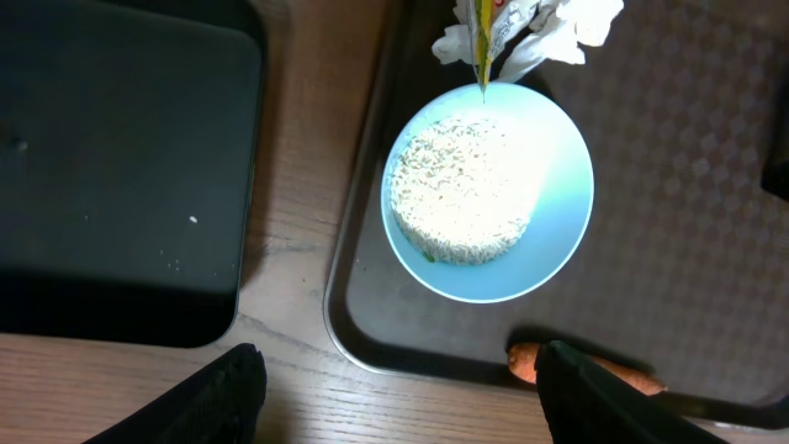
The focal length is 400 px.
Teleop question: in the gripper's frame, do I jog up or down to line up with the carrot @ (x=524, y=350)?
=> Down
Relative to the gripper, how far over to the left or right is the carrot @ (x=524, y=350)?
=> Right 3.4 in
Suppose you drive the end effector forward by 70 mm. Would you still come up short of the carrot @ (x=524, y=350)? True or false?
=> True
